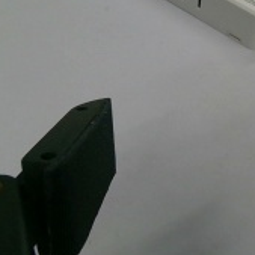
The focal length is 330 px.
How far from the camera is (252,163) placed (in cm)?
14.5

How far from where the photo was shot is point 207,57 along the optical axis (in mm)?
181

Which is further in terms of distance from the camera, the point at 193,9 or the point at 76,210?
the point at 193,9

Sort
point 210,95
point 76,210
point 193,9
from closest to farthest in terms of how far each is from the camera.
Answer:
point 76,210
point 210,95
point 193,9

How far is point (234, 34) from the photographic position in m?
0.182

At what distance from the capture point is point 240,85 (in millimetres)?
168

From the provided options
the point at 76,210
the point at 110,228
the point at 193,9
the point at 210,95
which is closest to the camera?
the point at 76,210

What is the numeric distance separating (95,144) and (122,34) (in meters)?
0.122

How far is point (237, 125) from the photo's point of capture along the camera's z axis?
156 millimetres

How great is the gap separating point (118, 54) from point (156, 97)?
37 mm

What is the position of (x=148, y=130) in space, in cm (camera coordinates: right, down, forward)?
(1.1, 0.1, 16.1)

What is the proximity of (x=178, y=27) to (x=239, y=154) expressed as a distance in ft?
0.295

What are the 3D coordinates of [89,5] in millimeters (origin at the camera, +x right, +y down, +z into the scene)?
(-23, -77, 214)

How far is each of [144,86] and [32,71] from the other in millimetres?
61

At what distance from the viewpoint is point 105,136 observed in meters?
0.096

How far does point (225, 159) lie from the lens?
14.8 centimetres

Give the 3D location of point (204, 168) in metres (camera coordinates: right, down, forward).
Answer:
(0.035, 0.019, 0.147)

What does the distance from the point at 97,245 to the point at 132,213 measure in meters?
0.018

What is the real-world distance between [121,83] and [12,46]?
0.069 meters

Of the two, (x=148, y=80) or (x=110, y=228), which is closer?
(x=110, y=228)

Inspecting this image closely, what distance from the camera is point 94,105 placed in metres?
0.100

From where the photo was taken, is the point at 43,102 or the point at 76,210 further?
the point at 43,102

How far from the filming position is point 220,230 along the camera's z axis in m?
0.132
